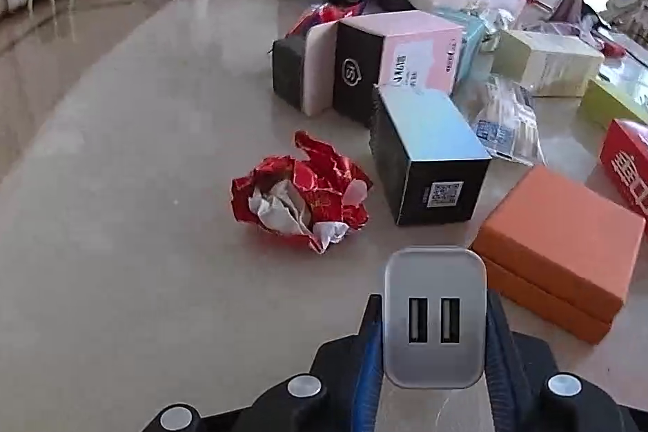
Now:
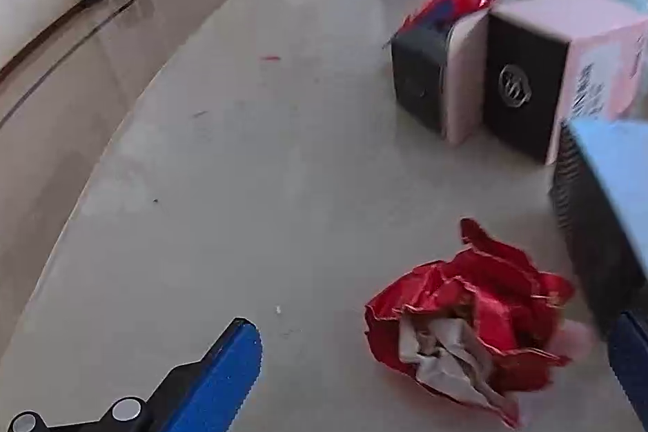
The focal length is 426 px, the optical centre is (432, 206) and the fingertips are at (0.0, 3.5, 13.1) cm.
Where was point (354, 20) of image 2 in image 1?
[253, 40]
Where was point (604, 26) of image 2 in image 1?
[421, 29]
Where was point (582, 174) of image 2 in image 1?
[380, 112]
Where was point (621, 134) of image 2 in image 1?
[415, 94]
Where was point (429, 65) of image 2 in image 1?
[294, 57]
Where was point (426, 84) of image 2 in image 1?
[292, 72]
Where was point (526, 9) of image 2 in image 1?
[367, 18]
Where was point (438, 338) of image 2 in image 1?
[272, 192]
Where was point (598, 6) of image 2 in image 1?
[422, 19]
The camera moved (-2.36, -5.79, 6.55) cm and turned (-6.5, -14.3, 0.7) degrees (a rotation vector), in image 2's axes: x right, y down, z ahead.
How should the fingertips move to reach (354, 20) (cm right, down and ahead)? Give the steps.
In image 1: (253, 40)
Lens distortion: too large to triangulate
Depth by eye ≈ 30.3 cm
Right of the camera ≈ -6.0 cm
Down from the camera ≈ -14.4 cm
From the fingertips = (right, down, depth) - fingertips = (-6.0, -14.4, 30.3) - (0.0, 3.5, 13.1) = (-6.0, -17.9, 17.2) cm
Is that point where the fingertips would close? no
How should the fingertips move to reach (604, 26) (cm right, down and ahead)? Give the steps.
In image 1: (421, 29)
Lens distortion: too large to triangulate
Depth by eye ≈ 15.8 cm
Right of the camera ≈ 7.3 cm
Down from the camera ≈ -7.6 cm
From the fingertips = (right, down, depth) - fingertips = (7.3, -7.6, 15.8) - (0.0, 3.5, 13.1) = (7.3, -11.1, 2.7) cm
Is that point where the fingertips would close? no
